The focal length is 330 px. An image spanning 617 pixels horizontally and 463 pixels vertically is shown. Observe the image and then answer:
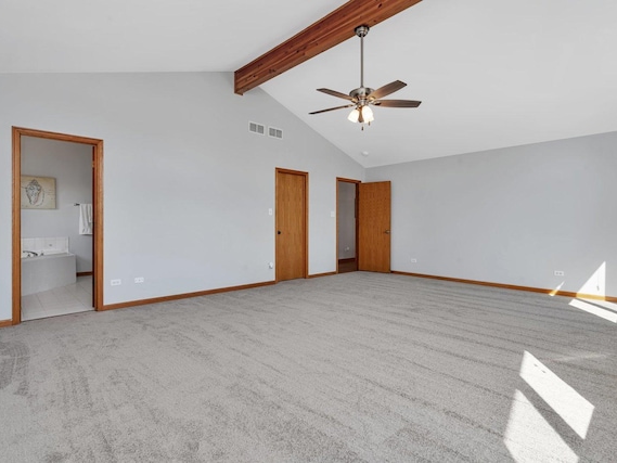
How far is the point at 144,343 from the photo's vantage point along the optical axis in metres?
3.16

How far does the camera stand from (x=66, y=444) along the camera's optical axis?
5.64 feet

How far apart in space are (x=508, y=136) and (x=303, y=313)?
15.1 ft

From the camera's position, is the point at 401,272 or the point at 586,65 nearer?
the point at 586,65

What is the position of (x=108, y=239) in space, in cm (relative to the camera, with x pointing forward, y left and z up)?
(434, 261, -10)

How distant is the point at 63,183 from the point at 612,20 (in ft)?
29.5

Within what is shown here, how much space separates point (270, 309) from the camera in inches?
174

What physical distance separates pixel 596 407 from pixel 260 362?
2.29 m

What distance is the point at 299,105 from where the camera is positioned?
6.24 meters

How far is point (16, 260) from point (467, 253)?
274 inches

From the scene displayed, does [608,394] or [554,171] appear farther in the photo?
[554,171]

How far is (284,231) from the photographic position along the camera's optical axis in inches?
259

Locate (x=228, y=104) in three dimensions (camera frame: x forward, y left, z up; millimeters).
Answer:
(5545, 1339, 2119)

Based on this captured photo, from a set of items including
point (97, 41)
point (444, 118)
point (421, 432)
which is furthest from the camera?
point (444, 118)

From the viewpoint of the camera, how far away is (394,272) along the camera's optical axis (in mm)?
7651

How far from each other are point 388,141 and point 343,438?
5934 millimetres

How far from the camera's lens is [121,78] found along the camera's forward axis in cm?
443

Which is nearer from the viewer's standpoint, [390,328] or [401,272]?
[390,328]

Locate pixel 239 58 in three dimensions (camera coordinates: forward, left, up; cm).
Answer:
(484, 101, 253)

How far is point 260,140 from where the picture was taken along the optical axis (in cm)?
604

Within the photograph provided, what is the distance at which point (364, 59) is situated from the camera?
454 centimetres

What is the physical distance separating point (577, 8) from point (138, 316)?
226 inches

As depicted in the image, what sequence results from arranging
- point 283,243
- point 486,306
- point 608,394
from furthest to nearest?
point 283,243 > point 486,306 > point 608,394
